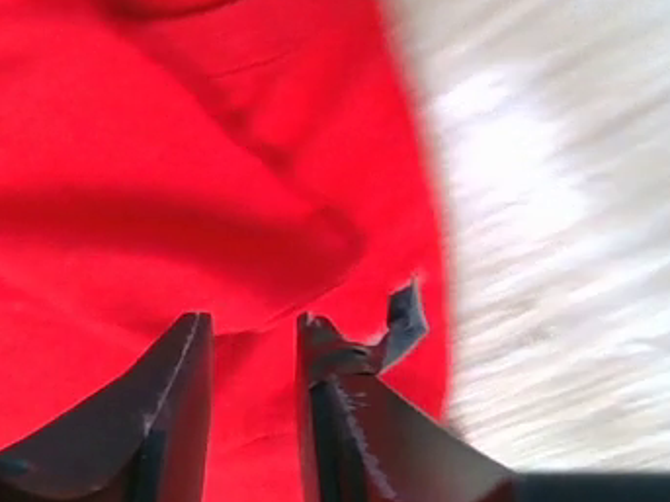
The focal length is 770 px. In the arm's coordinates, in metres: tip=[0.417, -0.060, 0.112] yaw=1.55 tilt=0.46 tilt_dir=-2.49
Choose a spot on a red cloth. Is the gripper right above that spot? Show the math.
Red cloth: pixel (24, 83)
Where the gripper would land: (349, 148)
Gap right in the image ≈ -0.106 m
Gap up in the image ≈ 0.011 m
Image right, in the arm's axes = (cos(yaw), sin(yaw)) = (cos(1.55), sin(1.55)) = (0.021, 1.000)
Image up, in the arm's axes = (-sin(yaw), cos(yaw)) = (-1.000, 0.021)
Move = gap right × image right + gap up × image up = -0.106 × (0.021, 1.000) + 0.011 × (-1.000, 0.021) = (-0.013, -0.106) m
Target = tip + move = (0.417, -0.060) + (-0.013, -0.106) = (0.404, -0.166) m
Length of the move = √((-0.013)² + (-0.106)²) = 0.107 m
Lined up (within 0.02 m)? 0.107 ≥ 0.02, so no
